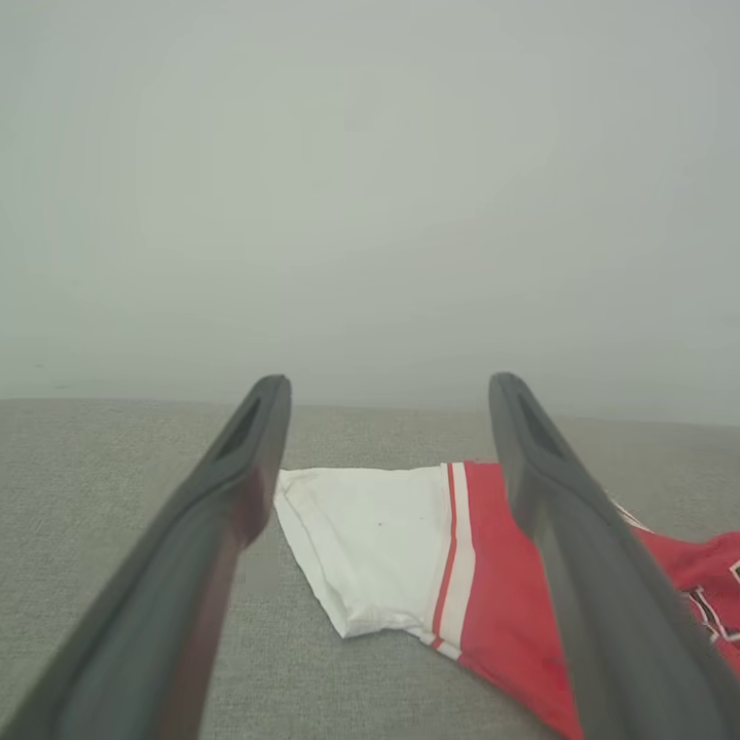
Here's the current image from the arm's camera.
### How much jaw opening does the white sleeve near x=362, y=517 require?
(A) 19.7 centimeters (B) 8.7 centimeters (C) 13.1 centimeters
(B)

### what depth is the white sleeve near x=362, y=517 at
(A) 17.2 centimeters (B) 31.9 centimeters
(B)

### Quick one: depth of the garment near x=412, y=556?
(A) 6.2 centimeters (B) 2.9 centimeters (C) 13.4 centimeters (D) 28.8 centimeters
(D)

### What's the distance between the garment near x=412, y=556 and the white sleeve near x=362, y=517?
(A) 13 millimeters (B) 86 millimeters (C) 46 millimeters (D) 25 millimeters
(C)

